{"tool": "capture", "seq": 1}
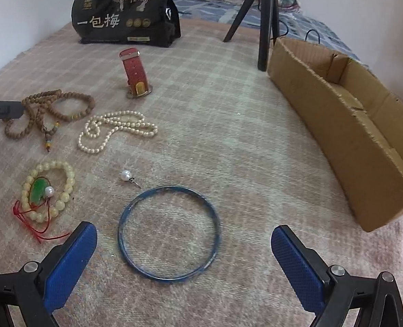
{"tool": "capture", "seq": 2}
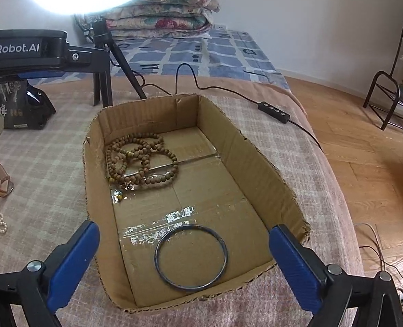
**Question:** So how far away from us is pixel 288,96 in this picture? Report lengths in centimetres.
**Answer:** 50.4 cm.

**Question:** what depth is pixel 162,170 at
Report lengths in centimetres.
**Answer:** 27.3 cm.

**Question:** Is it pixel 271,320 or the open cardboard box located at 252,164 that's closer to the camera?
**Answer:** Pixel 271,320.

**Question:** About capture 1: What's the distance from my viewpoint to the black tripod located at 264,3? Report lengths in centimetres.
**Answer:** 26.4 cm.

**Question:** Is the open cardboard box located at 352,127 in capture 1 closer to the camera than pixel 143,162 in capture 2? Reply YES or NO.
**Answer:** YES.

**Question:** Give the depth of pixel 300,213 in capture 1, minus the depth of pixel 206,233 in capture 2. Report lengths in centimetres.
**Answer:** -6.2 cm.

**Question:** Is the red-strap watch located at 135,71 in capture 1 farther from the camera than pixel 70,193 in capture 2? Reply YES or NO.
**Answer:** NO.

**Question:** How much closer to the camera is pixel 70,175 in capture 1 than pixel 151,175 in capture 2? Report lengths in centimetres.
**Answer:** 11.3 cm.

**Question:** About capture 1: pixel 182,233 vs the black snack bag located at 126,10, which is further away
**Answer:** The black snack bag located at 126,10.

